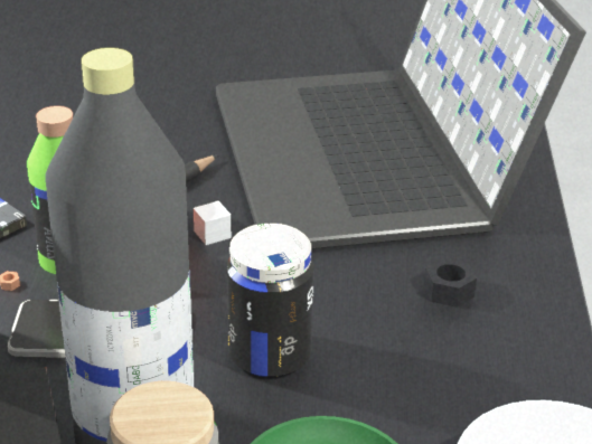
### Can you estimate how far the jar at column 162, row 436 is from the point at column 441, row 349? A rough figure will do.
Somewhere around 318mm.

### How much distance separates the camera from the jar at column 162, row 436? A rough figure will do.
It's roughly 718mm from the lens.

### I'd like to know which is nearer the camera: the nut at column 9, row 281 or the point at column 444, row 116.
the nut at column 9, row 281

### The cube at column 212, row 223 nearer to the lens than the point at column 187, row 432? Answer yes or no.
no

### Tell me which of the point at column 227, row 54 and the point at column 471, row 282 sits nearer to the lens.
The point at column 471, row 282 is closest.

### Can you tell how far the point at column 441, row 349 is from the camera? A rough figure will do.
I'd estimate 966mm.

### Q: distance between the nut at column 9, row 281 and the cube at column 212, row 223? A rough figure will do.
Close to 188mm.

